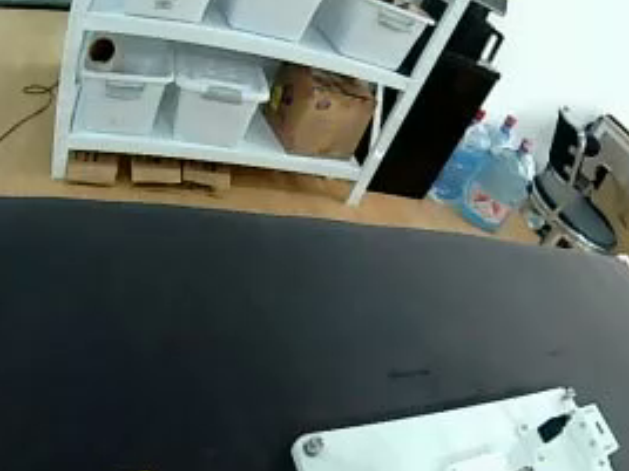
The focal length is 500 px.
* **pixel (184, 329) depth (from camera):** 12.7 in
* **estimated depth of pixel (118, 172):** 59.9 in
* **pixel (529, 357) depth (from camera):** 18.0 in
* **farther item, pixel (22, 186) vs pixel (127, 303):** pixel (22, 186)
